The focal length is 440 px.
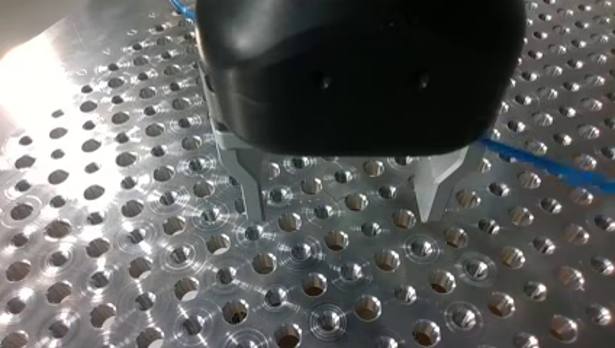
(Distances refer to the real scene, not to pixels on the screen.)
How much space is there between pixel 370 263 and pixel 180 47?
16.5cm

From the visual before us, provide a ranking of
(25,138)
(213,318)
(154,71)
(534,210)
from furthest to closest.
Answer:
(154,71) → (25,138) → (534,210) → (213,318)

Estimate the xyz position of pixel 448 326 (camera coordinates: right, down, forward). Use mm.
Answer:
(45, 46, 146)

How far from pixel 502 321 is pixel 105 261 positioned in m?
0.141

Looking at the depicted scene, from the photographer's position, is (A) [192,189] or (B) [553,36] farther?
(B) [553,36]

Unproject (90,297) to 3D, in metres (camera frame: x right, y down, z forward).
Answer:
(-0.078, 0.039, 0.155)

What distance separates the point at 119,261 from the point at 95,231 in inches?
0.74

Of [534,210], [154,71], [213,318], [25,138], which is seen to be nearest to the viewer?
[213,318]

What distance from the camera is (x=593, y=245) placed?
0.163 metres

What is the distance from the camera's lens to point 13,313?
0.151 m

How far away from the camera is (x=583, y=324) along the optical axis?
0.145 meters

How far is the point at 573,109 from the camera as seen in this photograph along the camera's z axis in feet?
0.686

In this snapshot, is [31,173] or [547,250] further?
[31,173]

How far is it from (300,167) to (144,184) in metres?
0.066

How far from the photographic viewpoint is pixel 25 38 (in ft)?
0.839

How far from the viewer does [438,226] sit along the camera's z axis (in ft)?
0.556

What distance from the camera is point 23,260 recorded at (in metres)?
0.164

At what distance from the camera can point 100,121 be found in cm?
21.0

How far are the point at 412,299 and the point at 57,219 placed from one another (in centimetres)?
14.0

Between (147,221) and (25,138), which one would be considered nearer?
(147,221)

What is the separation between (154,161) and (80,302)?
0.066m

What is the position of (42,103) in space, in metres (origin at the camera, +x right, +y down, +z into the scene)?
(-0.133, -0.042, 0.219)

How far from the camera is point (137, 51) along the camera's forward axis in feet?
0.801
